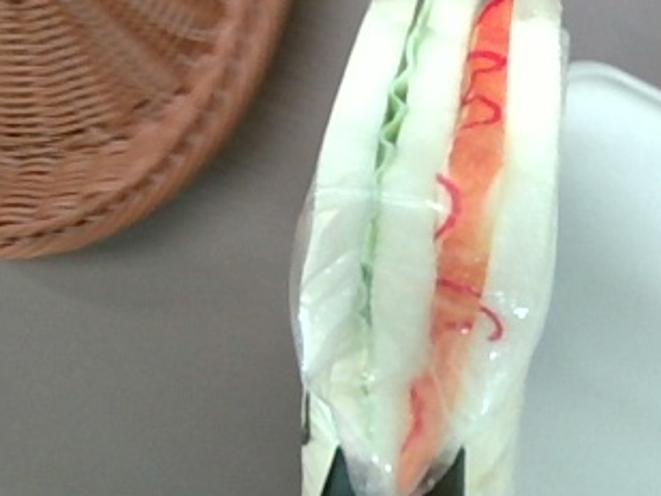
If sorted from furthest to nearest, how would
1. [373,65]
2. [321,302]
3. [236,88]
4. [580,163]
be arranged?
[580,163] > [236,88] > [373,65] > [321,302]

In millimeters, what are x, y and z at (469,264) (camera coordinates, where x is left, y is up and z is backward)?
(-25, -3, -148)

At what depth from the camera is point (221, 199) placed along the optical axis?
1.333ft

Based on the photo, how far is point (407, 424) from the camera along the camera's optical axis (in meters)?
0.142

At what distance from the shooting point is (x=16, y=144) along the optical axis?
0.417 meters

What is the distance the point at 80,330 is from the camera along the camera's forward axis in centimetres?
44.6

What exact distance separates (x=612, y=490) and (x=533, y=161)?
28.4cm

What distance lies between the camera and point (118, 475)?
460 mm

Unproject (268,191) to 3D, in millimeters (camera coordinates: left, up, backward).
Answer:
(28, 27, -399)

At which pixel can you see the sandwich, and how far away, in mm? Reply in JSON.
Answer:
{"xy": [431, 253], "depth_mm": 149}

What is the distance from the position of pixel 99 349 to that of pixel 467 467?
33.1 centimetres

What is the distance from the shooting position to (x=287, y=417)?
16.73 inches

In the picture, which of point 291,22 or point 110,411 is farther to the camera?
point 110,411

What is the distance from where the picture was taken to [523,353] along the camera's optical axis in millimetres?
147

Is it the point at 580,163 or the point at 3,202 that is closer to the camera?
the point at 580,163

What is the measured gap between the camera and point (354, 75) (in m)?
0.175

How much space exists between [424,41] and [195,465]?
0.325 metres

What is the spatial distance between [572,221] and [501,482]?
9.26 inches
